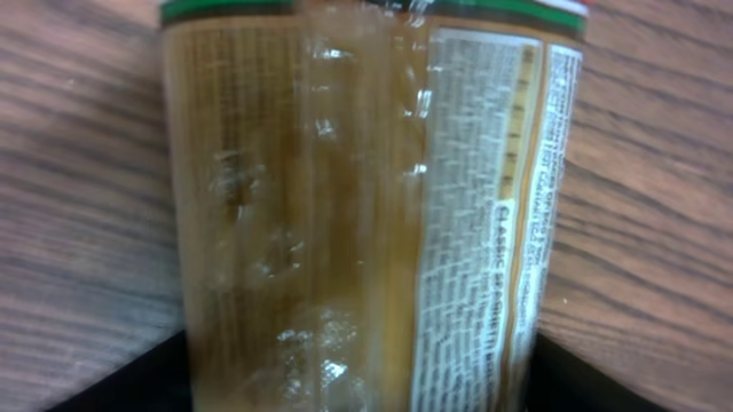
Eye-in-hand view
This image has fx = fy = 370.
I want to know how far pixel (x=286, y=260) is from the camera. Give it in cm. 6.3 centimeters
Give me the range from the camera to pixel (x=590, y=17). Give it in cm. 9.3 centimeters
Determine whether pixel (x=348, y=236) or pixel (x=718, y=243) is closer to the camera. Pixel (x=348, y=236)
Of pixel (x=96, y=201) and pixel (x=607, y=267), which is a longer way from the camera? Pixel (x=607, y=267)
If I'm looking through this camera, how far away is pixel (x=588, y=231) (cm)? 10.6 centimeters
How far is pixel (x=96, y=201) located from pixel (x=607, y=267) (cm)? 13.9 centimeters
